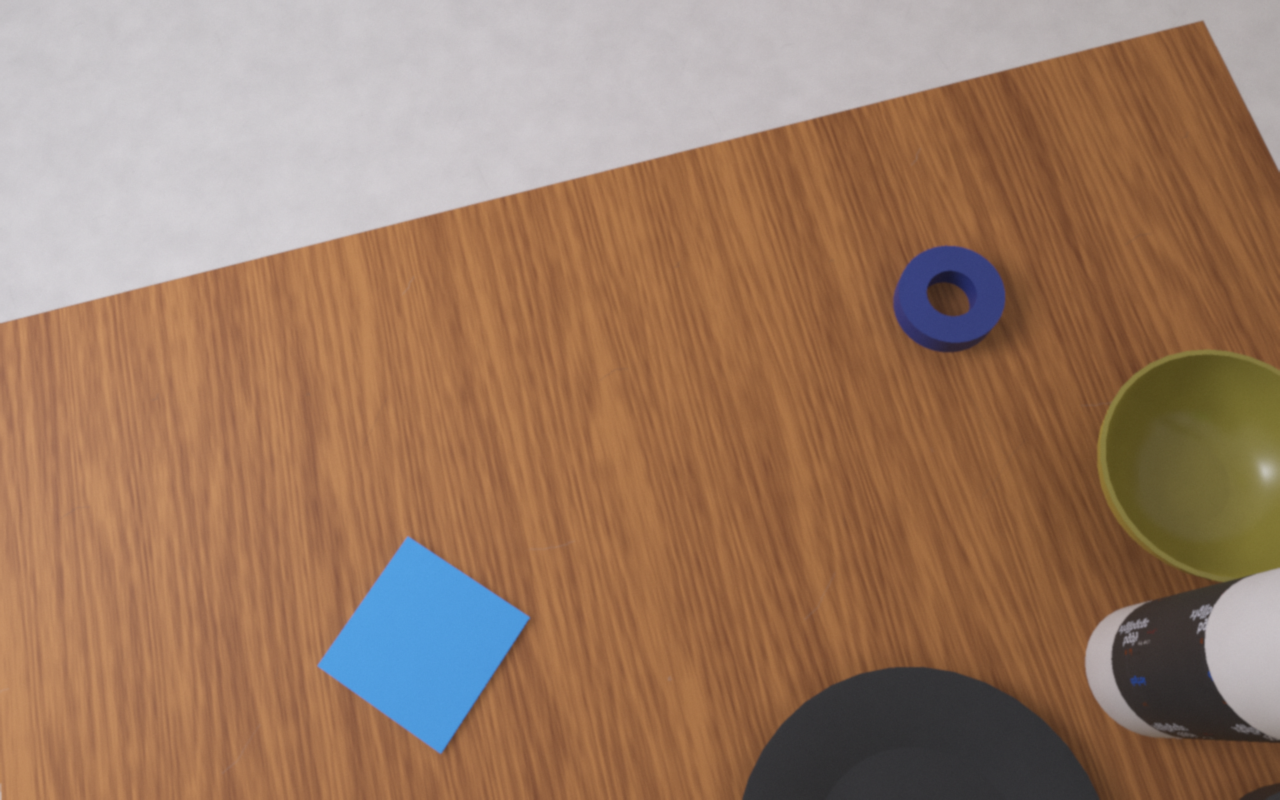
> distance the tile at x=424, y=644 and the point at x=1117, y=223
a. 53.2 centimetres b. 29.1 centimetres
a
> I need to know: is the point at x=766, y=796 over 30 centimetres from the camera?
a. Yes b. No
a
> Distance between the bowl at x=1197, y=462 and the point at x=1107, y=158 please
a. 41.4 centimetres b. 78.7 centimetres c. 11.5 centimetres d. 21.8 centimetres
d
> If you measured straight from the point at x=190, y=316 to the point at x=766, y=796 with a ruler, what would you get?
a. 11.0 centimetres b. 23.2 centimetres c. 104.0 centimetres d. 49.1 centimetres
d
> depth of the bowl at x=1197, y=462
a. 135.5 centimetres b. 288.0 centimetres c. 63.7 centimetres d. 612.3 centimetres
c
> Tell me the distance from the viewpoint to the point at x=407, y=670.
a. 62.6 centimetres b. 19.4 centimetres c. 34.8 centimetres
a
> What's the camera depth reading for the tile at x=424, y=644?
a. 32.7 centimetres b. 16.9 centimetres c. 63.0 centimetres d. 121.6 centimetres
c
> Taking depth into account, what's the distance between the point at x=489, y=655 and the point at x=407, y=670?
a. 2.4 centimetres b. 5.1 centimetres
b
